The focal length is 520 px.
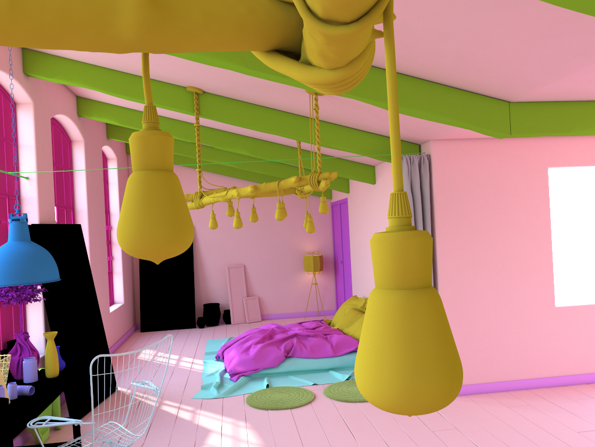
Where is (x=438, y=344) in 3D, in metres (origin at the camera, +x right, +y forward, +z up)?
(0.13, 0.46, -0.10)

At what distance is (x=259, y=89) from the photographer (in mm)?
5336

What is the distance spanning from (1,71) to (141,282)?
6.50m

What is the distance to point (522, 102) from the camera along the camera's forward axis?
4.22 meters

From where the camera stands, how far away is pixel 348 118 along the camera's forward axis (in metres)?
5.72

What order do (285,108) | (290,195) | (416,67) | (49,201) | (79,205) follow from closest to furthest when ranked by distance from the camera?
(416,67) < (285,108) < (49,201) < (79,205) < (290,195)

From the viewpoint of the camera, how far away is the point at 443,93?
4129 mm

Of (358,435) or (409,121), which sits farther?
(409,121)

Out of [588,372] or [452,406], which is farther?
[588,372]

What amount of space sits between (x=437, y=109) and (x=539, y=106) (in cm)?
87

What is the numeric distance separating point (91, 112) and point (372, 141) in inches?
169

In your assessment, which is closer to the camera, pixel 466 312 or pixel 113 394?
pixel 466 312

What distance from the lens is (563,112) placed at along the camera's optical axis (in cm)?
426

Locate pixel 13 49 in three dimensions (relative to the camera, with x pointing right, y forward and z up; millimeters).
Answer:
(-2978, 5396, 1885)

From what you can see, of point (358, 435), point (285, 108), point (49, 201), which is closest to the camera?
point (358, 435)

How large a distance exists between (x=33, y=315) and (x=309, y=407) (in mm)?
3319

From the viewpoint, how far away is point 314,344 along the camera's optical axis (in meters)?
7.31

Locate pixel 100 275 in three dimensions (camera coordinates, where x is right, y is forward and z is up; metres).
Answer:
(-3.25, 8.48, -0.75)

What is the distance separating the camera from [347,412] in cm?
554

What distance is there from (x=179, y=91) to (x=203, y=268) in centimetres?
617

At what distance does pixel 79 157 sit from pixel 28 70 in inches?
94.9

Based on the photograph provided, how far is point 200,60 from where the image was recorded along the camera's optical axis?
3961 mm

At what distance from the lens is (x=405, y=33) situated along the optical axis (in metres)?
3.38
